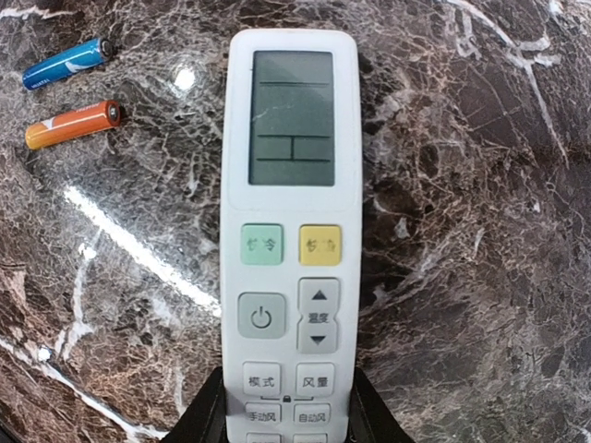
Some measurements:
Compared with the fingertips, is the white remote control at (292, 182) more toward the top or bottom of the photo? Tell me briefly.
The white remote control at (292, 182) is nearer the top of the photo than the fingertips.
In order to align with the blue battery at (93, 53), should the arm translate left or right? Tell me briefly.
It's left for the blue battery.
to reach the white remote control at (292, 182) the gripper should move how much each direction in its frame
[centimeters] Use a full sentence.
Move 0.1 centimetres to the right, 6.3 centimetres up and 1.1 centimetres forward.
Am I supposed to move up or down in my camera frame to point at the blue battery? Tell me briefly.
Looks like up.
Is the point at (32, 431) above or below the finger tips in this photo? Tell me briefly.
The point at (32, 431) appears below the finger tips in the photo.
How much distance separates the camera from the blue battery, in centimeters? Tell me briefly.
Roughly 8.9 centimetres.
